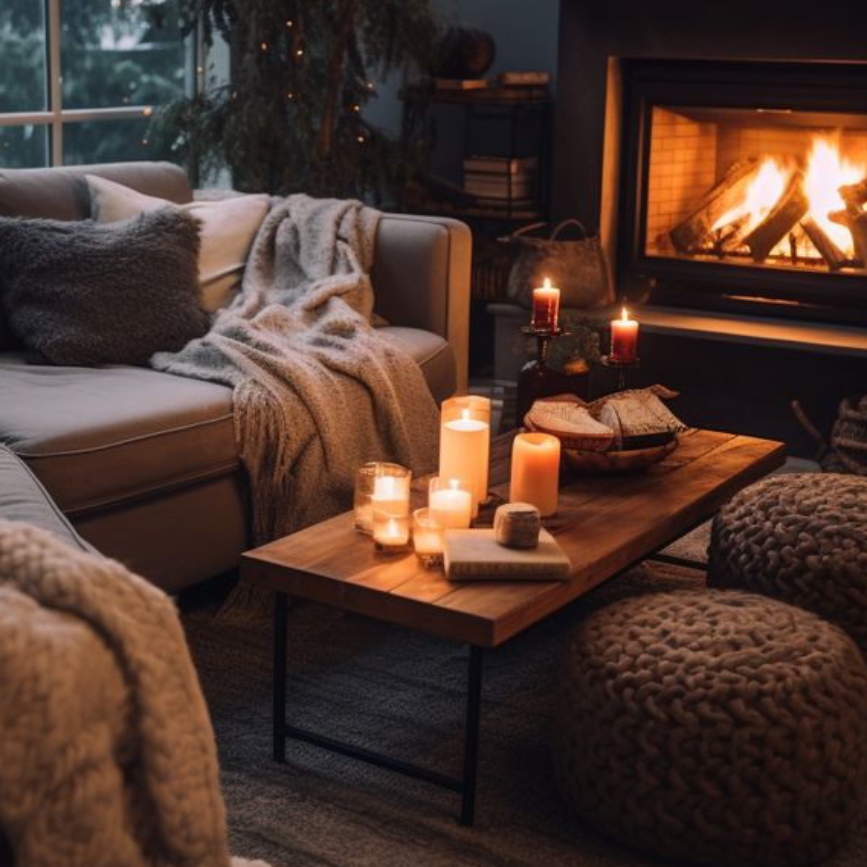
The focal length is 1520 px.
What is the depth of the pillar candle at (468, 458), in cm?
249.6
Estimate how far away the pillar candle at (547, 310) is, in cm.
285.4
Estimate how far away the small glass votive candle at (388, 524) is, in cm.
232.2
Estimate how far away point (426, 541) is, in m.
2.26
